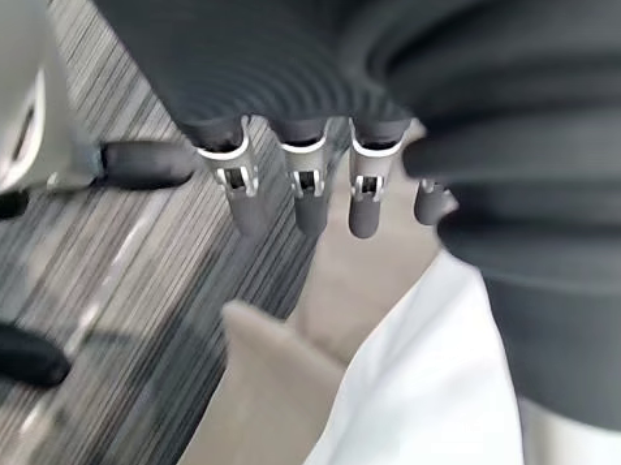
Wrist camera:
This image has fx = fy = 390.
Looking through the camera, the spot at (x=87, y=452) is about twenty-four inches away.
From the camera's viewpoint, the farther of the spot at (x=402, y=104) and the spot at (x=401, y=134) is the spot at (x=401, y=134).
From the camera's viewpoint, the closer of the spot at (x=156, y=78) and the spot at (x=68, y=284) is the spot at (x=156, y=78).
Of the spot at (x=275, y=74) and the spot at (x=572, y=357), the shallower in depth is the spot at (x=572, y=357).
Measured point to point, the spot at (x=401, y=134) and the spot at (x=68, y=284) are twenty-four inches apart.
